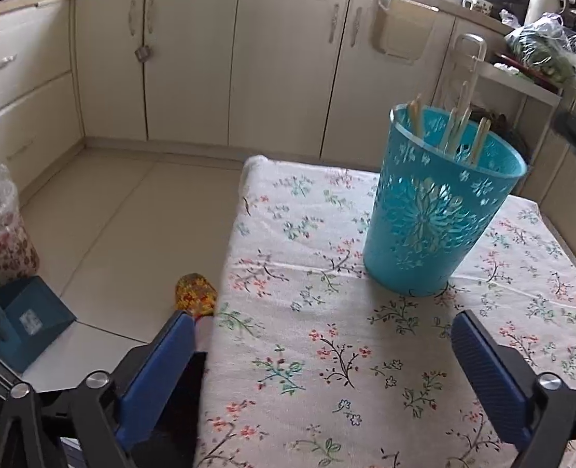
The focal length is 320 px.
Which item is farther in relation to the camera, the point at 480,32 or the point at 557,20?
the point at 480,32

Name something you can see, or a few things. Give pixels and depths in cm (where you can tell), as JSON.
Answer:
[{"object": "blue dustpan", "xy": [33, 317]}, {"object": "turquoise perforated basket", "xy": [438, 218], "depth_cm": 22.9}, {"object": "floral tablecloth", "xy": [324, 379], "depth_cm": 22.8}]

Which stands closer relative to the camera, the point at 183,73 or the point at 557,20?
the point at 557,20

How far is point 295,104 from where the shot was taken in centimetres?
108.4

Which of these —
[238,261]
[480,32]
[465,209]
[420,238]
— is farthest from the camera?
[480,32]

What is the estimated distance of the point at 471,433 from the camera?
18.8 cm

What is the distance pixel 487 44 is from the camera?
2.647ft

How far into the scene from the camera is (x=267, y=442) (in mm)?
185

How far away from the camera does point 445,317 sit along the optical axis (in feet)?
0.926

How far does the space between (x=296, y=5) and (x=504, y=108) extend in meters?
0.833

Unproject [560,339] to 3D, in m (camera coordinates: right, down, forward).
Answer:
(0.308, 0.127, 0.253)

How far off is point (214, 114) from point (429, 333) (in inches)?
43.59

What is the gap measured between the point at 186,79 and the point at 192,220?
1.744 ft

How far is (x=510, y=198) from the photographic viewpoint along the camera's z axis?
0.469 m

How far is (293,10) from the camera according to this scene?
0.858 meters

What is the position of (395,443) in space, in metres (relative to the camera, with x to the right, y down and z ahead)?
(0.074, 0.155, 0.188)

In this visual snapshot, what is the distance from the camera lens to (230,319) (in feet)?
0.854

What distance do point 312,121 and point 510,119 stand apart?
770mm
